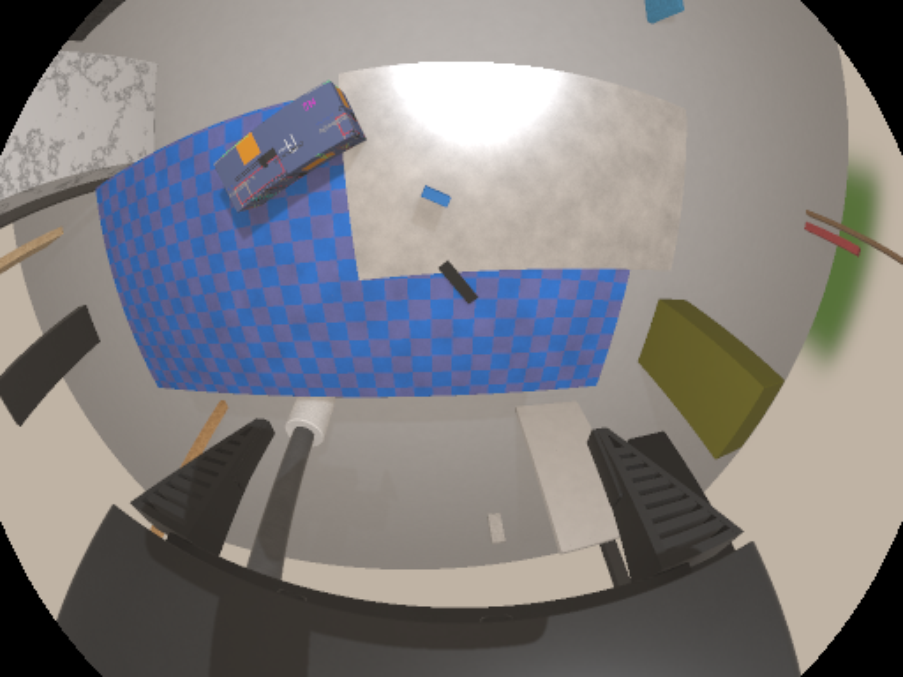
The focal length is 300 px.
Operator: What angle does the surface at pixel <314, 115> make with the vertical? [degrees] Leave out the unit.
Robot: 90
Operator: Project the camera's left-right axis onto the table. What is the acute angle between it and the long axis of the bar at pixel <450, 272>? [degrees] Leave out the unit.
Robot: 52
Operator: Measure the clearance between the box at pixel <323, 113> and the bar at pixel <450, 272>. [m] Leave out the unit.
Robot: 0.208
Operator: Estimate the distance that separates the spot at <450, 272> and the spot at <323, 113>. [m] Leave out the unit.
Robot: 0.279
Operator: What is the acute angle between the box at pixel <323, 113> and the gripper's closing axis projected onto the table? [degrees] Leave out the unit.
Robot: 23
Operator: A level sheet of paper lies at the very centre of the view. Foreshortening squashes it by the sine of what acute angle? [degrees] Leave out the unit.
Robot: 59
